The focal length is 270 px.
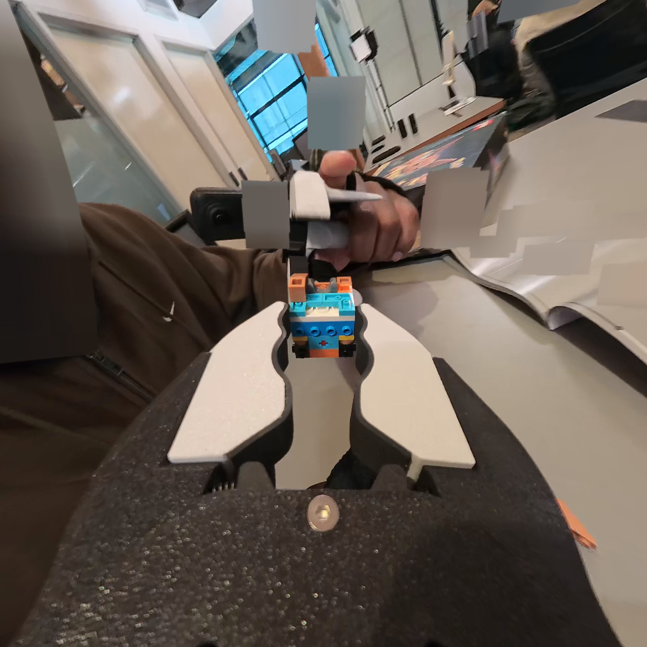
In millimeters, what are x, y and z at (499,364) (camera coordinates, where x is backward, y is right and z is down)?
(-222, 144, 33)

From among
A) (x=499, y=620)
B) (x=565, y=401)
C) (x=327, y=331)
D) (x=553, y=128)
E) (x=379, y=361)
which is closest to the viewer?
(x=499, y=620)

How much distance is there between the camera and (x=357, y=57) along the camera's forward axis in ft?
12.962

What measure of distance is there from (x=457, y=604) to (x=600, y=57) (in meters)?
2.304

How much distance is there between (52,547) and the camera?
0.562ft

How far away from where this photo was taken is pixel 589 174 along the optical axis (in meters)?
0.355

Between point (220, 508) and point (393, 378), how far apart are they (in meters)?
0.057

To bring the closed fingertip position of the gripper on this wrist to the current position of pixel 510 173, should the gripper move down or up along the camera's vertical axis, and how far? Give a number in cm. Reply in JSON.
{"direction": "up", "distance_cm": 25.2}

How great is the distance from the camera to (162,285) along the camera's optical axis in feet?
1.059

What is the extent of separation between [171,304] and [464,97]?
2533 mm

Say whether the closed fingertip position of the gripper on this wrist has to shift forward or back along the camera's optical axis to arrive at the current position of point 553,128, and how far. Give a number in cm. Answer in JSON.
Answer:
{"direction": "forward", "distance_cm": 37.8}

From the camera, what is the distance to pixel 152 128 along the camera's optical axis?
230.1 cm

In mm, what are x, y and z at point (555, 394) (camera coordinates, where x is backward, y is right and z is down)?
(-186, 159, 48)

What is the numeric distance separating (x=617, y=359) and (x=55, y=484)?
394 millimetres

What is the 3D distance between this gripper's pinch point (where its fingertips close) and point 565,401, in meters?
0.176

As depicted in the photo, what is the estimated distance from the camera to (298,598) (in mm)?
40

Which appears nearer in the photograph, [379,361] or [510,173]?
[379,361]

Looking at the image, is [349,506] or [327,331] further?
[327,331]

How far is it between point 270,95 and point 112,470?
20.484ft

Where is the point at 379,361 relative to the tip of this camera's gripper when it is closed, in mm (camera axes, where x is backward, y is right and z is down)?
(53, 19, 21)

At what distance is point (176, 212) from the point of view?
2.280 metres

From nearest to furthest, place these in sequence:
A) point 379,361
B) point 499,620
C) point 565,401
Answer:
point 499,620, point 379,361, point 565,401

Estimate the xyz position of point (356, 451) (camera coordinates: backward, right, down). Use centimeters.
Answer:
(-7.7, 0.9, 3.6)

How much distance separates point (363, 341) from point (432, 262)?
0.326 meters

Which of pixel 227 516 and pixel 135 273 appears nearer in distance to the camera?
pixel 227 516

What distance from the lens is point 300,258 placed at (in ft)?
0.735

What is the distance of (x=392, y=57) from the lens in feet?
16.167
